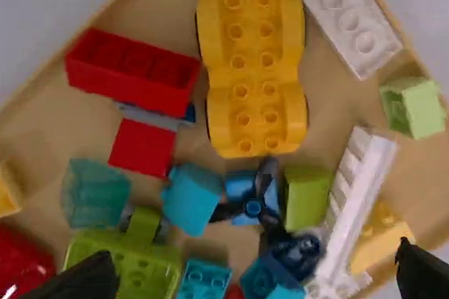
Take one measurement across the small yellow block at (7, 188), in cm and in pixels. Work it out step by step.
Physical size ≈ 3.1 cm
Opposite edges: (7, 166), (7, 214)
Size in the image = 214 - 166 = 48 px
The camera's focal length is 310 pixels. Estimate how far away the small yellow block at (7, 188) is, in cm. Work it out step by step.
Distance = focal length · physical size / size in the image = 310 · 3.1 / 48 = 20.0 cm
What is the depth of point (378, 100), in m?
0.207
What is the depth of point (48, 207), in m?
0.219
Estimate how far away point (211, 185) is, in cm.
19.7
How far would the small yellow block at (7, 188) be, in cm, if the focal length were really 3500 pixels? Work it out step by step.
Distance = focal length · physical size / size in the image = 3500 · 3.1 / 48 = 226.0 cm
